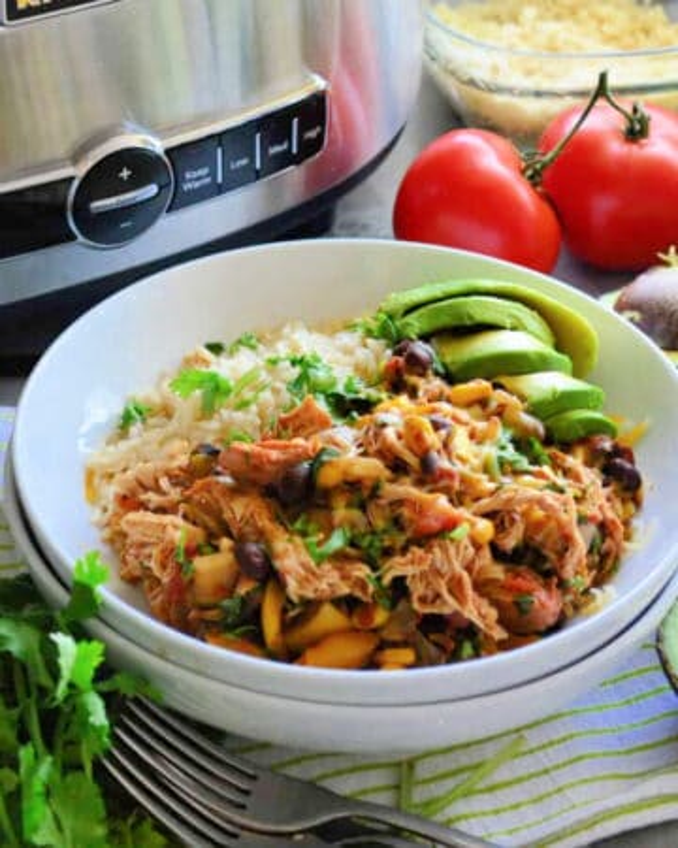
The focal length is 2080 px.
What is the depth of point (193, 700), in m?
0.553
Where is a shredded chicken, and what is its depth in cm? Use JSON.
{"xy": [371, 522], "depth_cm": 57.7}
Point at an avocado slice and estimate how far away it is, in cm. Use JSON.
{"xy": [543, 304], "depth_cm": 66.2}
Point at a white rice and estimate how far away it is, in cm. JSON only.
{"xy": [225, 421], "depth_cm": 63.5}
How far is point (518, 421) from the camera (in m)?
0.617
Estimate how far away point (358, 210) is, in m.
0.840
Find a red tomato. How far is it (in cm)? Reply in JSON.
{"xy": [477, 200], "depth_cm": 78.1}
